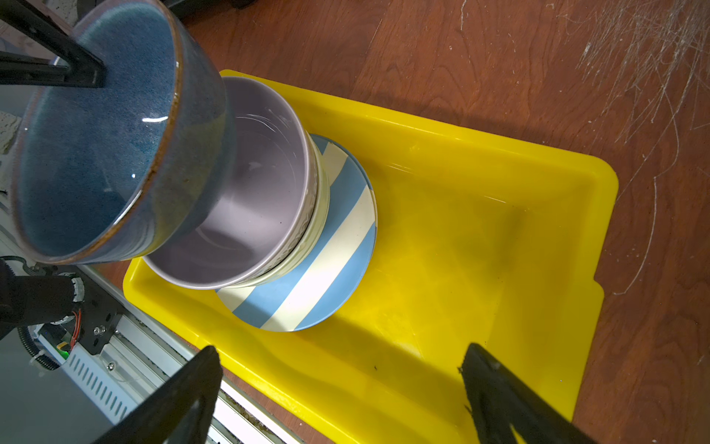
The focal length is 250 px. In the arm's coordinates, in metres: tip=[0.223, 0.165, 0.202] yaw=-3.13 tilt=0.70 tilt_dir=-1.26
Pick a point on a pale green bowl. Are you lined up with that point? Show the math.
Pale green bowl: pixel (318, 215)
Spot straight below the gripper: (379, 299)
Offset right in the picture ~ -0.038 m
Offset up in the picture ~ 0.071 m
Picture right, in the arm's axes = (cos(yaw), sin(yaw)) = (cos(-3.13), sin(-3.13)) = (-1.000, -0.012)
Picture up, in the arm's axes = (-sin(yaw), cos(yaw)) = (0.012, -1.000)
Move = offset right * picture right + offset up * picture up = -0.038 * (-1.000, -0.012) + 0.071 * (0.012, -1.000) = (0.039, -0.071) m
Goal = tip + move = (0.223, 0.165) + (0.039, -0.071) = (0.262, 0.094) m
Length of the move = sqrt(0.039**2 + (-0.071)**2) = 0.081 m
Lined up (within 0.02 m)? 0.081 >= 0.02, so no
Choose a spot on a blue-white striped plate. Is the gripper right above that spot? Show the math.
Blue-white striped plate: pixel (307, 284)
Spot straight below the gripper: (379, 299)
Offset right in the picture ~ -0.070 m
Offset up in the picture ~ 0.017 m
Picture right, in the arm's axes = (cos(yaw), sin(yaw)) = (cos(-3.13), sin(-3.13)) = (-1.000, -0.012)
Picture up, in the arm's axes = (-sin(yaw), cos(yaw)) = (0.012, -1.000)
Move = offset right * picture right + offset up * picture up = -0.070 * (-1.000, -0.012) + 0.017 * (0.012, -1.000) = (0.070, -0.016) m
Goal = tip + move = (0.223, 0.165) + (0.070, -0.016) = (0.293, 0.149) m
Length of the move = sqrt(0.070**2 + (-0.016)**2) = 0.072 m
Lined up (within 0.02 m)? 0.072 >= 0.02, so no
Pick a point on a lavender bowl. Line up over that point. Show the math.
Lavender bowl: pixel (261, 192)
Spot straight below the gripper: (379, 299)
Offset right in the picture ~ -0.098 m
Offset up in the picture ~ 0.097 m
Picture right, in the arm's axes = (cos(yaw), sin(yaw)) = (cos(-3.13), sin(-3.13)) = (-1.000, -0.012)
Picture up, in the arm's axes = (-sin(yaw), cos(yaw)) = (0.012, -1.000)
Move = offset right * picture right + offset up * picture up = -0.098 * (-1.000, -0.012) + 0.097 * (0.012, -1.000) = (0.099, -0.096) m
Goal = tip + move = (0.223, 0.165) + (0.099, -0.096) = (0.322, 0.069) m
Length of the move = sqrt(0.099**2 + (-0.096)**2) = 0.138 m
Lined up to begin with (within 0.02 m)? 0.138 >= 0.02, so no
